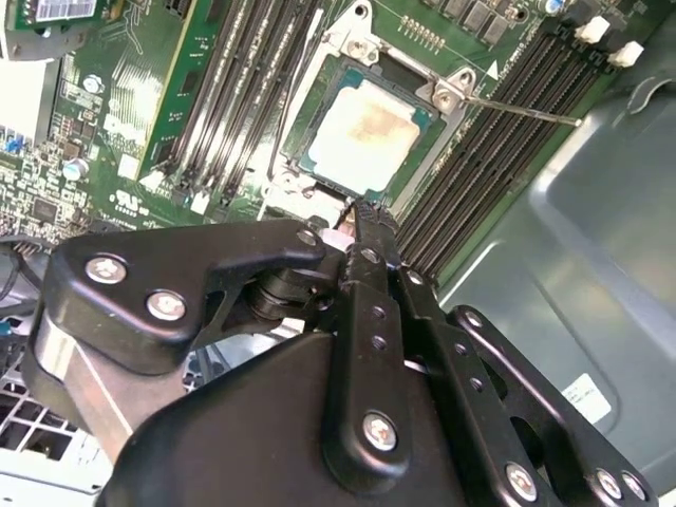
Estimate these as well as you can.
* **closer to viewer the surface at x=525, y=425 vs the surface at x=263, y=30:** The surface at x=525, y=425.
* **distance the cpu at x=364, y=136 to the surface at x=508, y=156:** 8 centimeters.
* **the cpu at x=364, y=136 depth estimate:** 20 centimeters.
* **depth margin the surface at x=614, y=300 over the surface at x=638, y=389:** 2 centimeters.
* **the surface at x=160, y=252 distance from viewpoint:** 8 centimeters.
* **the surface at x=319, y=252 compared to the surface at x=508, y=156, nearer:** The surface at x=319, y=252.
